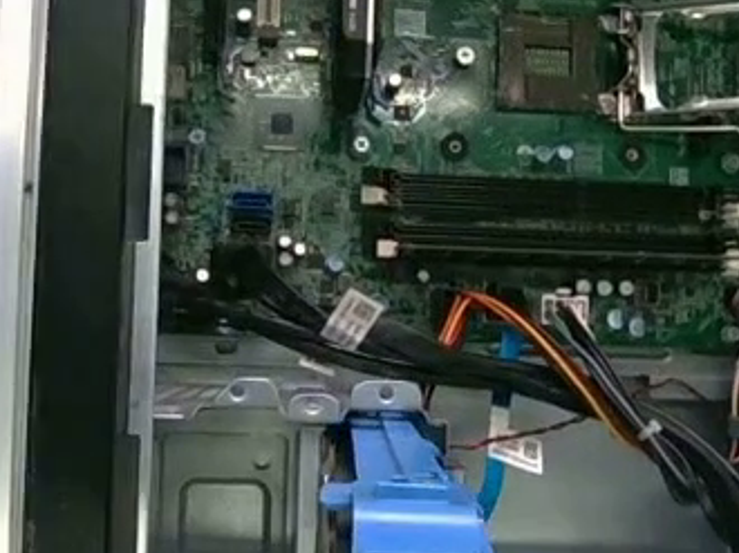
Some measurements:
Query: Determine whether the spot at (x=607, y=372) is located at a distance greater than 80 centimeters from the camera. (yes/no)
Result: no
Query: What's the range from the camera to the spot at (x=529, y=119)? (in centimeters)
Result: Around 37.3 centimeters.
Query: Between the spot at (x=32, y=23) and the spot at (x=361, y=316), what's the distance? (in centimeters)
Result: My estimate is 20.5 centimeters.
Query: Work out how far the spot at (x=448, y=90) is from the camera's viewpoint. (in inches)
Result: The camera is 14.6 inches from the spot at (x=448, y=90).
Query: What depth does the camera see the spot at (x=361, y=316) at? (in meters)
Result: Estimated at 0.286 meters.
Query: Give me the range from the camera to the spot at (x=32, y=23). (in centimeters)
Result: Around 37.3 centimeters.
